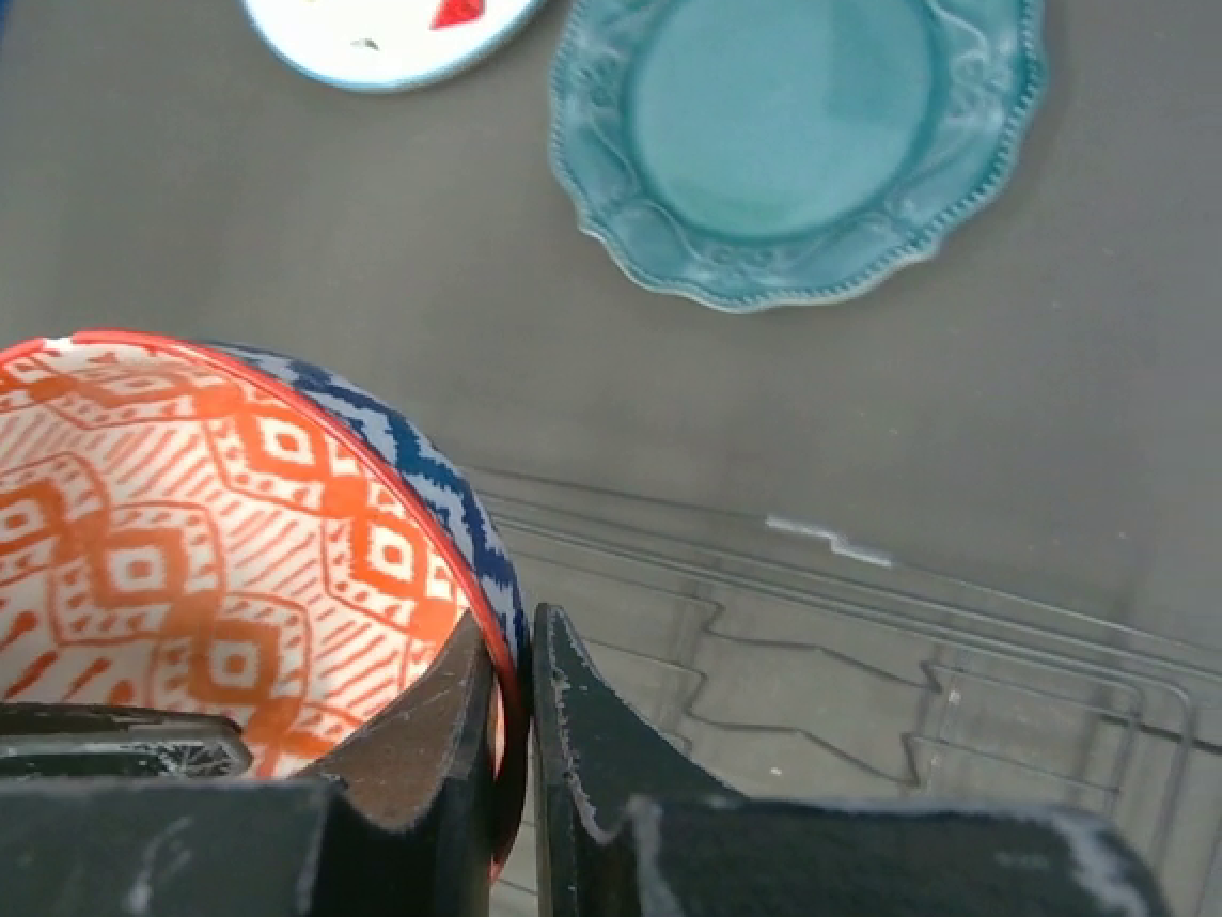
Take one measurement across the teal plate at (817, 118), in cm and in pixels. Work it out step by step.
Real span ≈ 19.6 cm
Opposite edges: (550, 151), (1017, 151)
Apparent span = 1017 - 550 = 467 px
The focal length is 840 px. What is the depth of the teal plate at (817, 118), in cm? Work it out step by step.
Distance from the camera = focal length * real span / apparent span = 840 * 19.6 / 467 = 35.3 cm
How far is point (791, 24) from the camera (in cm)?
37.1
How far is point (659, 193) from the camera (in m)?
0.384
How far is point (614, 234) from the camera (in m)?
0.377
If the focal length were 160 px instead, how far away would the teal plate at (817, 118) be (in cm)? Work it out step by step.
Distance from the camera = focal length * real span / apparent span = 160 * 19.6 / 467 = 6.7 cm
